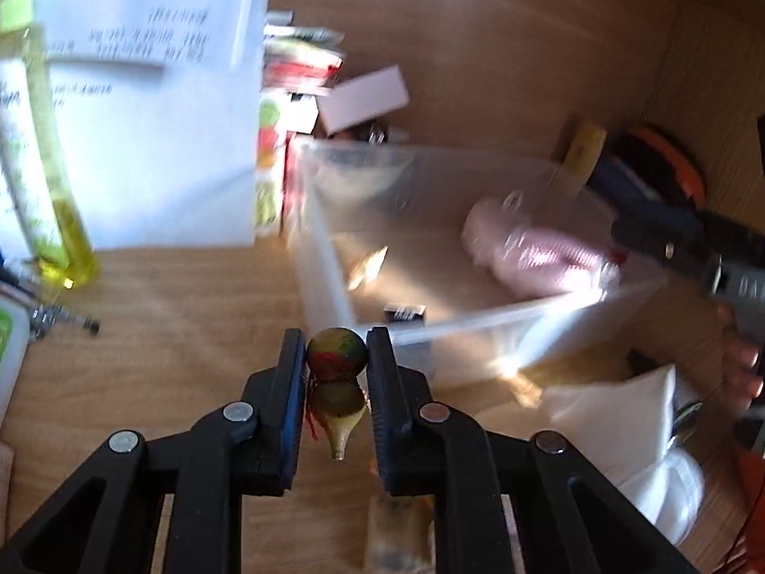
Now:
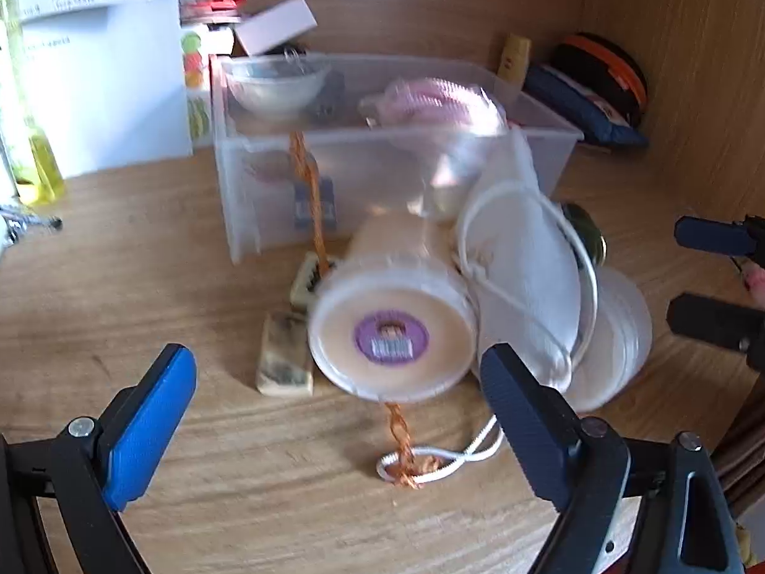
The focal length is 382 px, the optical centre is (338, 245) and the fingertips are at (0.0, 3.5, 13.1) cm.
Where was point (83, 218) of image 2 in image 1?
[126, 322]
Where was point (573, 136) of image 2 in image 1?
[658, 282]
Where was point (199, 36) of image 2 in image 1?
[278, 107]
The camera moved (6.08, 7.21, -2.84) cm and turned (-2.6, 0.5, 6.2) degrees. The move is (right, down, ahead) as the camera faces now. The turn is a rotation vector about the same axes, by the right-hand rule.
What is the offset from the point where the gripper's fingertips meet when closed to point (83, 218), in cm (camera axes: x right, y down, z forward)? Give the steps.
Same point in image 1: (126, 322)
Lens distortion: too large to triangulate
Depth ≈ 23.7 cm
Right of the camera ≈ -19.0 cm
Down from the camera ≈ -2.0 cm
From the fingertips = (right, down, depth) - fingertips = (-19.0, -2.0, 23.7) - (0.0, 3.5, 13.1) = (-19.0, -5.5, 10.6) cm
Between the fingers? no
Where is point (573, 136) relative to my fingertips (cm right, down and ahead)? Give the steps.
Same point in image 1: (658, 282)
Lens distortion: too large to triangulate
Depth ≈ 23.3 cm
Right of the camera ≈ 17.3 cm
Down from the camera ≈ -8.0 cm
From the fingertips = (right, down, depth) - fingertips = (17.3, -8.0, 23.3) - (0.0, 3.5, 13.1) = (17.3, -11.5, 10.2) cm
Between the fingers? no
